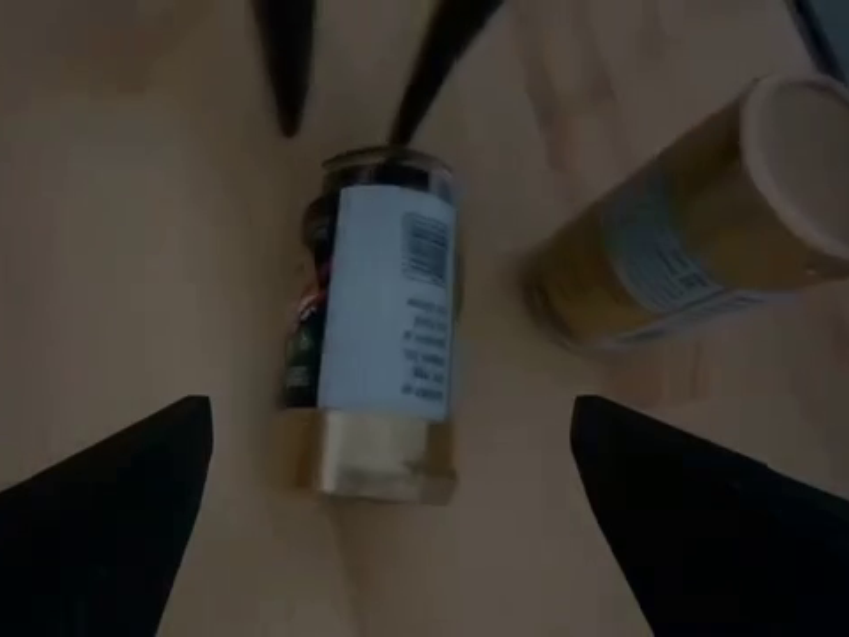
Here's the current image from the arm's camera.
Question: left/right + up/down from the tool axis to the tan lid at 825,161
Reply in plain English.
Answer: Lining the jaws up with the tan lid at 825,161 requires a translation of 12.0 centimeters to the right and 4.4 centimeters up.

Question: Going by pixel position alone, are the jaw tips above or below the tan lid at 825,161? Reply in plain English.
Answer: The jaw tips appear below the tan lid at 825,161 in the image.

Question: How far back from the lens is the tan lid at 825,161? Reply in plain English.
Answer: The distance from the camera to the tan lid at 825,161 is 15.5 centimeters.

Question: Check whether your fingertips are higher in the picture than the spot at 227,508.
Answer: Yes.

